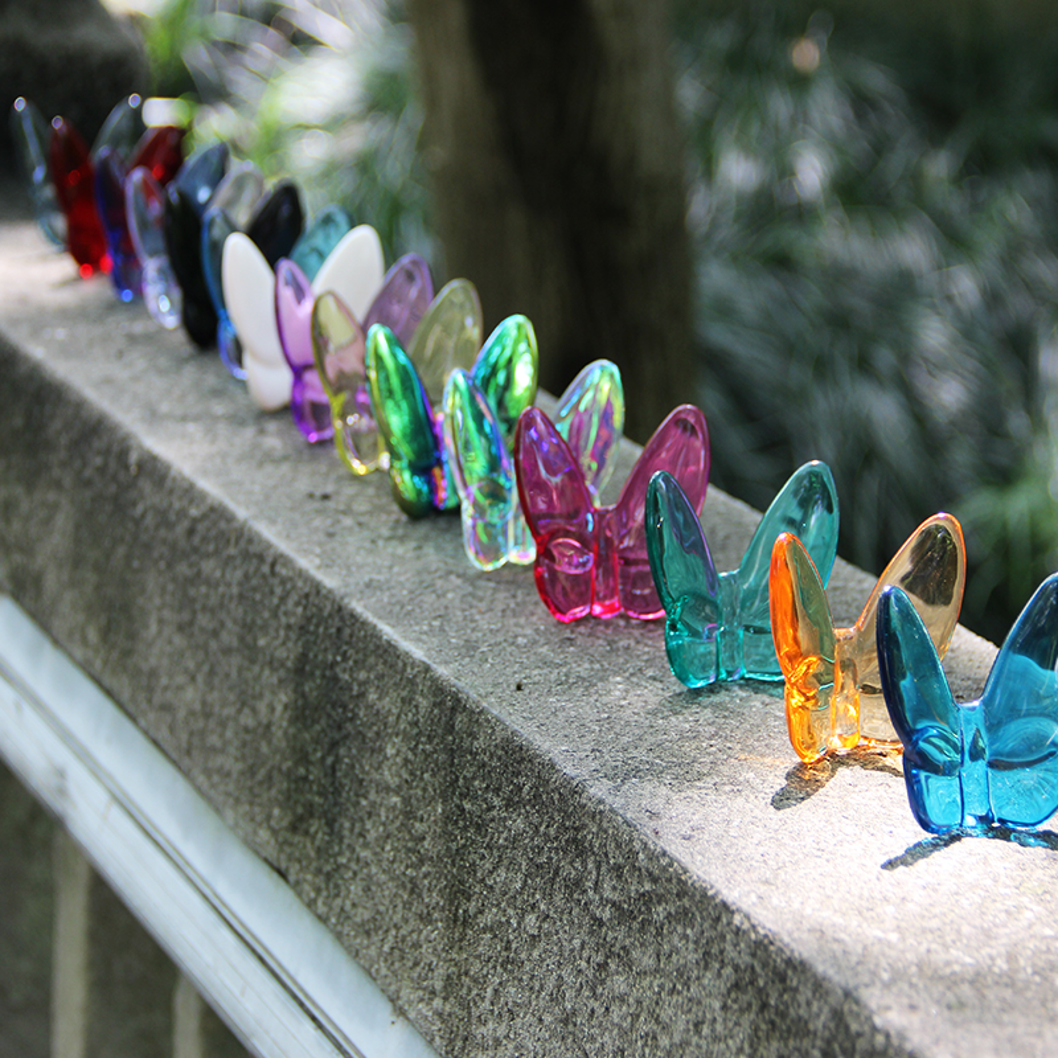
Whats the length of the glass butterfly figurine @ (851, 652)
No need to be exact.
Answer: 3 inches.
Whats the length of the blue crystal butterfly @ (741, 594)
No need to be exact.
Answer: 3 inches.
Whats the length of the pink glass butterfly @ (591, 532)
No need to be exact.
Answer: 3 inches.
